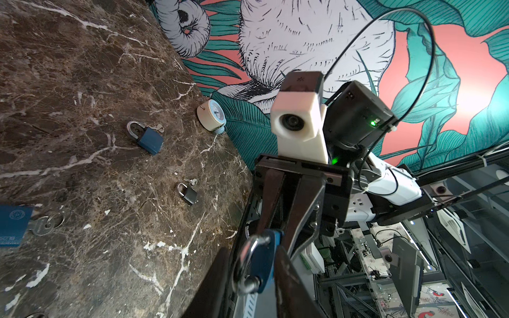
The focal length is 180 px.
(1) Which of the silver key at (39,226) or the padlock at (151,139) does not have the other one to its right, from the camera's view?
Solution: the padlock
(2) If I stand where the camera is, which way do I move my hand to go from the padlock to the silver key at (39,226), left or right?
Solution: left
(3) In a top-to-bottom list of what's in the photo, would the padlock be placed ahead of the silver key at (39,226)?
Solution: yes
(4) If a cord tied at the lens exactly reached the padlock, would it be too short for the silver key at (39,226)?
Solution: no
